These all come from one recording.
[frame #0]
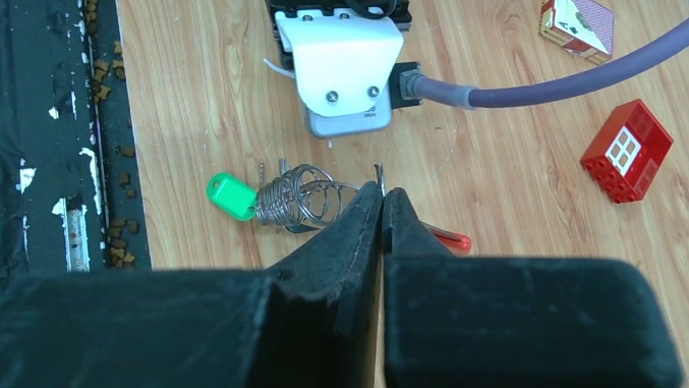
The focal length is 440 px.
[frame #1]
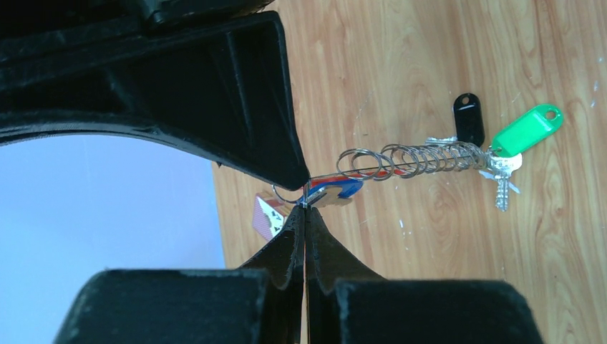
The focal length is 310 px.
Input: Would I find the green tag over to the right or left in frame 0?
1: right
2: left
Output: 2: left
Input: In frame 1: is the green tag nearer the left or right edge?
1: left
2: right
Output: 2: right
